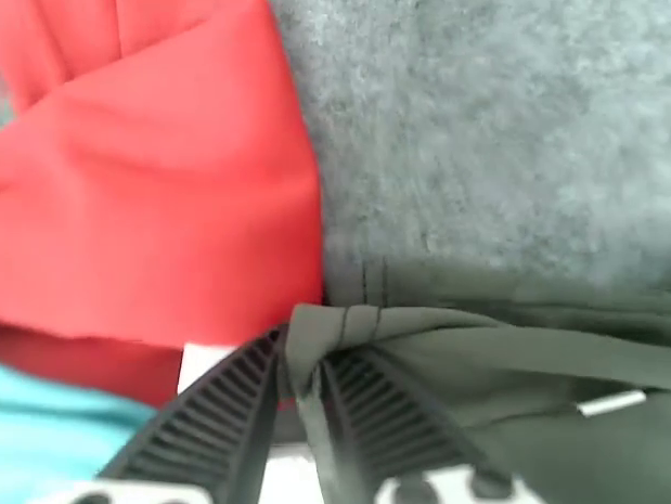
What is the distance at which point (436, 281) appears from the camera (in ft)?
0.503

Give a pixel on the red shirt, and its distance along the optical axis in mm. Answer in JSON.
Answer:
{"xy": [151, 179], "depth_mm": 128}

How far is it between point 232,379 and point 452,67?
0.098 m

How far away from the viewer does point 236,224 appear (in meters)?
0.130

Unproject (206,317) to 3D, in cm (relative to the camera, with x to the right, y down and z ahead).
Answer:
(-3.5, 1.7, 13.1)

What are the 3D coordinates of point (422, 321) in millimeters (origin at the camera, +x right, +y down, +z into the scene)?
(22, 18, 128)

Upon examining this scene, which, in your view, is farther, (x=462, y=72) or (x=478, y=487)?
(x=462, y=72)

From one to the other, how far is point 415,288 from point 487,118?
0.054m

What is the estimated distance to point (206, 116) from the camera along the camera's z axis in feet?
0.425

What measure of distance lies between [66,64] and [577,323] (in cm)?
16.1

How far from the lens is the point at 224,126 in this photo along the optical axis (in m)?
0.130

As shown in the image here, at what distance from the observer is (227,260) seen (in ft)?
0.429

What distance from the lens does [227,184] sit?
0.130m

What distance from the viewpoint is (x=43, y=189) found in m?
0.126

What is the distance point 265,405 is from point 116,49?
0.104 m

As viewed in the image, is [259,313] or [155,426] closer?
[155,426]

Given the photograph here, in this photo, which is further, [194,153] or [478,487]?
[194,153]

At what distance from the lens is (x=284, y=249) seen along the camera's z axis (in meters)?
0.137
